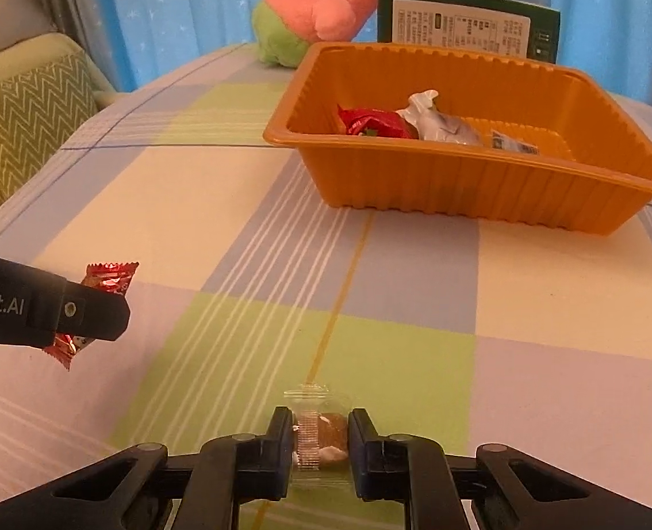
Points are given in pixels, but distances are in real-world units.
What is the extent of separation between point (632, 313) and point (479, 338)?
0.109 meters

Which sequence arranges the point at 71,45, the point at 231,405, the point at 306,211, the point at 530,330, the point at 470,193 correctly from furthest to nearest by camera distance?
the point at 71,45 → the point at 306,211 → the point at 470,193 → the point at 530,330 → the point at 231,405

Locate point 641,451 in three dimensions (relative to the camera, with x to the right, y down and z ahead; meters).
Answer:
(0.148, 0.081, 0.146)

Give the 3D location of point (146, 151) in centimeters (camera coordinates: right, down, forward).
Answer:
(-16.7, -11.1, 37.5)

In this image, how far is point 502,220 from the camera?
27.5cm

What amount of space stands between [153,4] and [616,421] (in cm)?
135.4

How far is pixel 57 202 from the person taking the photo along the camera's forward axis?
1.054 ft

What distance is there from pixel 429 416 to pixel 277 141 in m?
0.160

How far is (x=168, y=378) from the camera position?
0.618 ft

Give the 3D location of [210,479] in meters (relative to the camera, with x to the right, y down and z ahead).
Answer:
(-0.022, 0.039, 0.071)

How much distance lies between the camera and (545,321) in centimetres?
20.8

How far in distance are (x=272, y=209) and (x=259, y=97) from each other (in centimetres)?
23.1

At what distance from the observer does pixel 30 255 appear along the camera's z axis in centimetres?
26.7

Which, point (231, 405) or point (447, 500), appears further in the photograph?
point (231, 405)

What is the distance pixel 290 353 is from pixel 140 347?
3.07 inches

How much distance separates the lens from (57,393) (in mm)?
180

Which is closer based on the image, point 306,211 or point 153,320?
point 153,320

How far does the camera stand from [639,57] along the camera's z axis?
55.5 centimetres

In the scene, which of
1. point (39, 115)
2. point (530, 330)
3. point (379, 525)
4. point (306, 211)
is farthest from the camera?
point (39, 115)

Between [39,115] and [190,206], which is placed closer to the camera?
[190,206]

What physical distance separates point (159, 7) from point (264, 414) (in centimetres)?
125.7

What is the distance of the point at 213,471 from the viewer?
74 mm

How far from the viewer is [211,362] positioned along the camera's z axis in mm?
196
